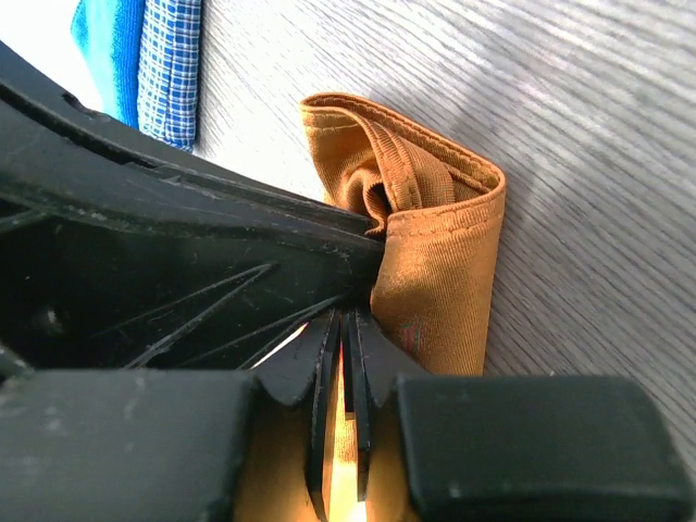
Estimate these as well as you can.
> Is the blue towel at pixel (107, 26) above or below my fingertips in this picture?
Above
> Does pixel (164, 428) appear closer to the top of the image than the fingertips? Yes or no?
No
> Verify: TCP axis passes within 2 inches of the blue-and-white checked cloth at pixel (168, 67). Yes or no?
No
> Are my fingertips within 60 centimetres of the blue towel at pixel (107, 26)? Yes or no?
Yes
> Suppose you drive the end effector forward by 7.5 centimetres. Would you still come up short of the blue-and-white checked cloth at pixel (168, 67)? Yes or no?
Yes
